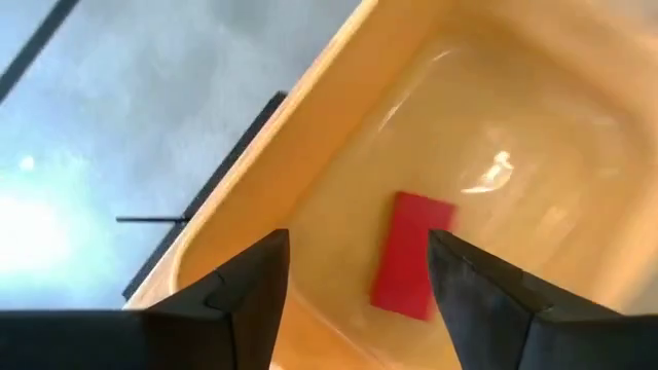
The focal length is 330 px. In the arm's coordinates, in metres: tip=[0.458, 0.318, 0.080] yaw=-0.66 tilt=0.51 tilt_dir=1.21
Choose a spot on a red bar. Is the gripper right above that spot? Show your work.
Red bar: pixel (411, 254)
Going straight down, the gripper lands at: (372, 240)
Error right in the image ≈ 0.021 m
Error up in the image ≈ -0.007 m
Image right, in the arm's axes = (cos(yaw), sin(yaw)) = (cos(-0.66), sin(-0.66)) = (0.790, -0.613)
Image up, in the arm's axes = (-sin(yaw), cos(yaw)) = (0.613, 0.790)
Move = error right × image right + error up × image up = 0.021 × (0.790, -0.613) + (-0.007) × (0.613, 0.790) = (0.012, -0.018) m
New position = tip + move = (0.458, 0.318) + (0.012, -0.018) = (0.470, 0.300) m
Distance to move = √(0.012² + (-0.018)²) = 0.022 m
Lined up (within 0.02 m)? 0.022 ≥ 0.02, so no
